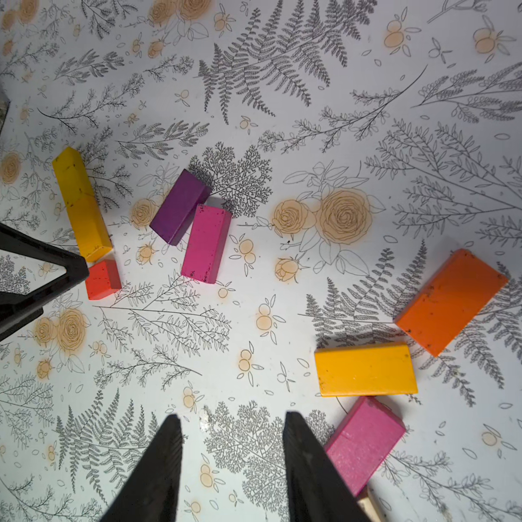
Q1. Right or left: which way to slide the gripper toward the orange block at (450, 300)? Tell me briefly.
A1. My answer: right.

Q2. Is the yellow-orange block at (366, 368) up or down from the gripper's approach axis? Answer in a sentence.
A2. It's down.

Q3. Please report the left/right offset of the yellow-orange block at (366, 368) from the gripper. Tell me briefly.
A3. From here, 9 cm right.

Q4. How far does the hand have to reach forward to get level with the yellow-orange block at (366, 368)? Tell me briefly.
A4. Around 8 cm to go.

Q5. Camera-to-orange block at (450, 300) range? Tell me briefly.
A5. Maybe 18 cm.

